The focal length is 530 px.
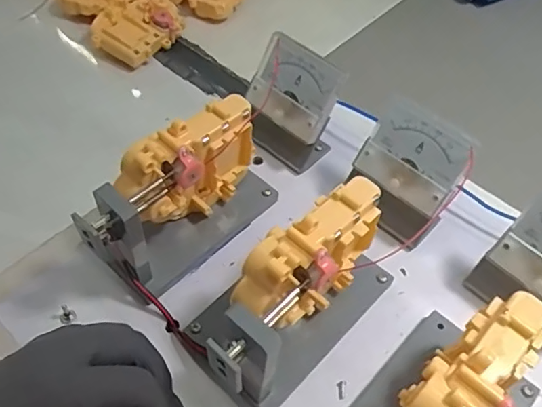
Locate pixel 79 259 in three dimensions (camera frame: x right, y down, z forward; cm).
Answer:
(-12.5, 3.6, 33.9)

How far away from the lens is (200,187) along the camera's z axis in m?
0.342

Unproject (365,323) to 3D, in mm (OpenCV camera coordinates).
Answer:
(58, 74, 332)

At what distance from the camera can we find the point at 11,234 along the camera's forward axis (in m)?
0.468

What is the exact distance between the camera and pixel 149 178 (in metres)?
0.295

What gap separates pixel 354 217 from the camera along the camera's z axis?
28.5cm

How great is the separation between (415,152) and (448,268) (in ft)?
0.273

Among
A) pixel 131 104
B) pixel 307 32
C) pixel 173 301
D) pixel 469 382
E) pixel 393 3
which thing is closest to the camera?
pixel 469 382

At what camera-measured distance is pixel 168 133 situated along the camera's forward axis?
11.92 inches

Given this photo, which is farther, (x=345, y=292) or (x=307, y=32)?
(x=307, y=32)

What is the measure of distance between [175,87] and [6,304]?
0.953 ft

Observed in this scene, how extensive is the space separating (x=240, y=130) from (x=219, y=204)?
0.202 ft

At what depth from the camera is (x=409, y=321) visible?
13.25 inches

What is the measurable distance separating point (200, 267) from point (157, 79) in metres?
0.271

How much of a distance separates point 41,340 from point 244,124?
0.169 meters

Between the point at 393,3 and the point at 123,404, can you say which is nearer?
the point at 123,404

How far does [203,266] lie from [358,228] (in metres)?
0.111

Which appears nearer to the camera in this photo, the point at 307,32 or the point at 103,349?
the point at 103,349

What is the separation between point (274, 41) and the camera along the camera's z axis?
0.374 metres

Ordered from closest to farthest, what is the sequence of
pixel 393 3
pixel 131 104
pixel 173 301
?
1. pixel 173 301
2. pixel 131 104
3. pixel 393 3

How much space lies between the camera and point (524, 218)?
32.0 cm

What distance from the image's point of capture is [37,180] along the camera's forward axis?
0.482 meters

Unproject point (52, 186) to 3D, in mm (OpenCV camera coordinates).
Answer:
(-205, -16, 486)
